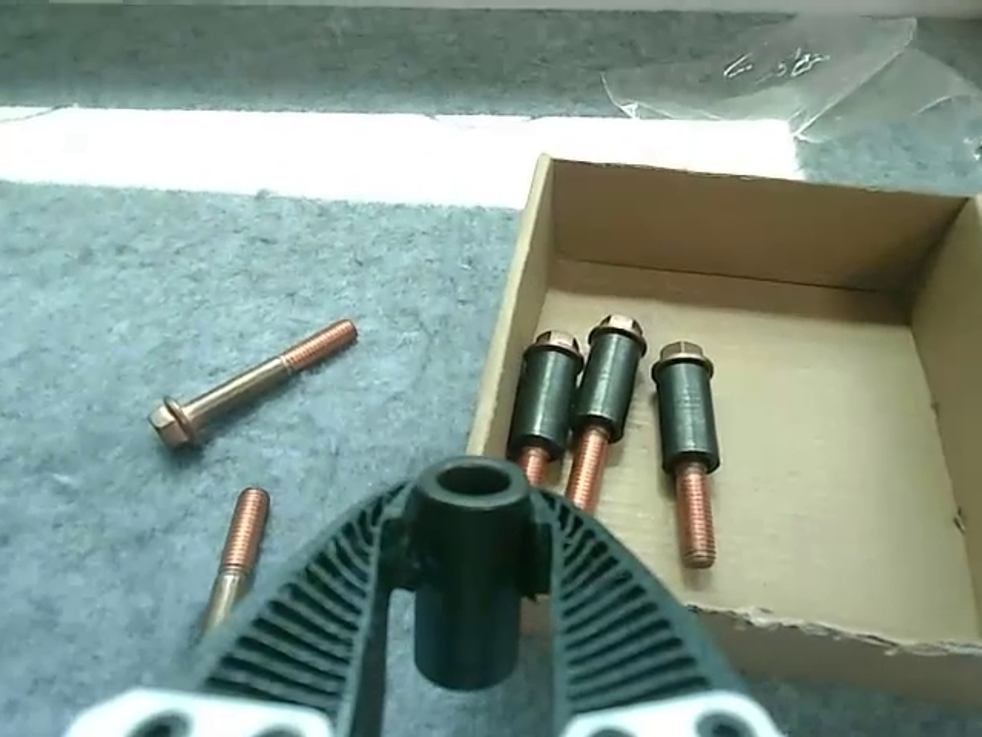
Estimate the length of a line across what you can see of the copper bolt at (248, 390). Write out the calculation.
Physical size ≈ 6.6 cm
Edges: (157, 431), (338, 351)
Apparent size = √((338 − 157)² + (431 − 351)²) = 198 px
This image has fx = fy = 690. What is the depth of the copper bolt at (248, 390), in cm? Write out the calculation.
Distance = focal length × physical size / apparent size = 690 × 6.6 / 198 = 23.0 cm
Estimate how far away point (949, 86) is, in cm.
31.2
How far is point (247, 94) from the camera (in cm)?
36.5
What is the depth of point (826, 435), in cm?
23.5
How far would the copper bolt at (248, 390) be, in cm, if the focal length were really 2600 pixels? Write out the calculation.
Distance = focal length × physical size / apparent size = 2600 × 6.6 / 198 = 86.7 cm
